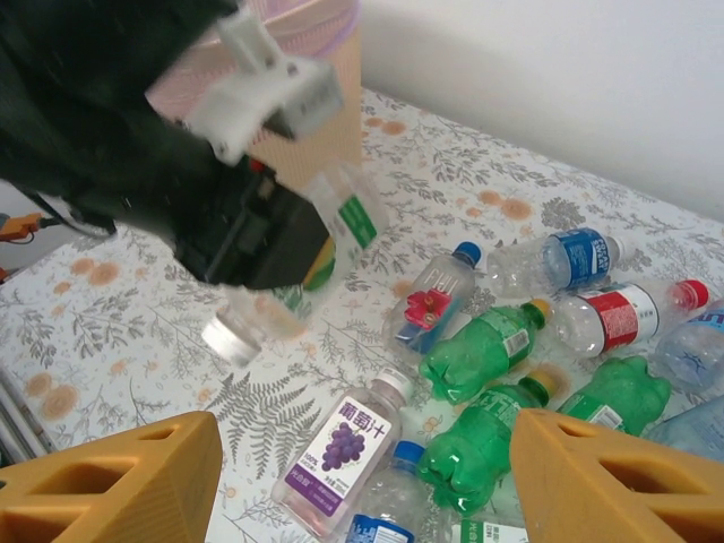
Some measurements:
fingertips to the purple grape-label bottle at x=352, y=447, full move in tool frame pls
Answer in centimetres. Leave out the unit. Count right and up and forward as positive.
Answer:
-1, -24, 21
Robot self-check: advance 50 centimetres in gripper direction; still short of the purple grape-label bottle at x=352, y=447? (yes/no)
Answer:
no
